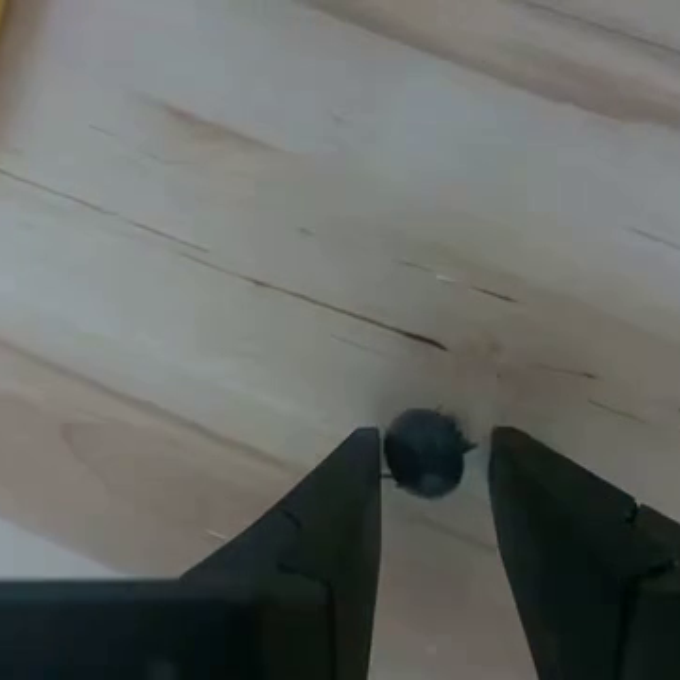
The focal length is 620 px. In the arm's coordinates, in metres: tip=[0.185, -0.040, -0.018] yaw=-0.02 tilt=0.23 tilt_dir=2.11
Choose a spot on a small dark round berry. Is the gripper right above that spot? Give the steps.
Small dark round berry: pixel (424, 450)
Spot straight below the gripper: (439, 449)
Gap right in the image ≈ -0.002 m
Gap up in the image ≈ 0.003 m
Image right, in the arm's axes = (cos(yaw), sin(yaw)) = (cos(-0.02), sin(-0.02)) = (1.000, -0.020)
Image up, in the arm's axes = (-sin(yaw), cos(yaw)) = (0.020, 1.000)
Move = gap right × image right + gap up × image up = -0.002 × (1.000, -0.020) + 0.003 × (0.020, 1.000) = (-0.002, 0.003) m
Target = tip + move = (0.185, -0.040) + (-0.002, 0.003) = (0.183, -0.037) m
Distance to move = √((-0.002)² + 0.003²) = 0.004 m
Lined up (within 0.02 m)? 0.004 < 0.02, so yes
